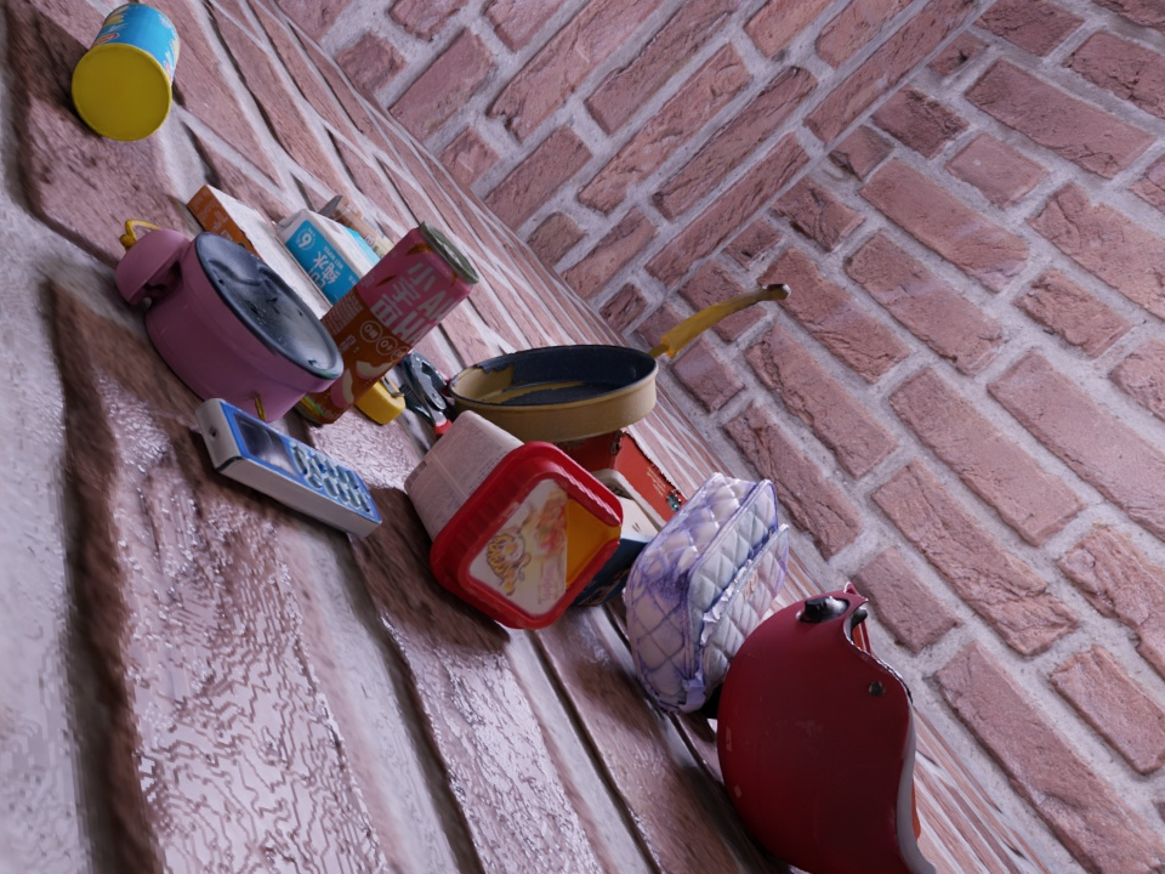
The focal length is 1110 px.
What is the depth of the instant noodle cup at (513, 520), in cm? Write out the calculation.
Edge pixels: (424, 456), (586, 586)
Actual size parallel to the image plane: about 14.3 cm
Apparent size = sqrt((586 - 424)^2 + (586 - 456)^2) = 208 px
Depth = focal length * actual size / apparent size = 1110 * 14.3 / 208 = 76.3 cm
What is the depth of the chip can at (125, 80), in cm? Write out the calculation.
Edge pixels: (129, 3), (128, 141)
Actual size parallel to the image plane: about 11.3 cm
Apparent size = sqrt((129 - 128)^2 + (141 - 3)^2) = 138 px
Depth = focal length * actual size / apparent size = 1110 * 11.3 / 138 = 90.9 cm
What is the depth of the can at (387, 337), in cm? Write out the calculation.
Edge pixels: (296, 409), (461, 251)
Actual size parallel to the image plane: about 15.3 cm
Apparent size = sqrt((461 - 296)^2 + (409 - 251)^2) = 228 px
Depth = focal length * actual size / apparent size = 1110 * 15.3 / 228 = 74.5 cm
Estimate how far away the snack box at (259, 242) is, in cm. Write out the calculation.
Edge pixels: (191, 197), (331, 305)
Actual size parallel to the image plane: about 14.1 cm
Apparent size = sqrt((331 - 191)^2 + (305 - 197)^2) = 177 px
Depth = focal length * actual size / apparent size = 1110 * 14.1 / 177 = 88.4 cm
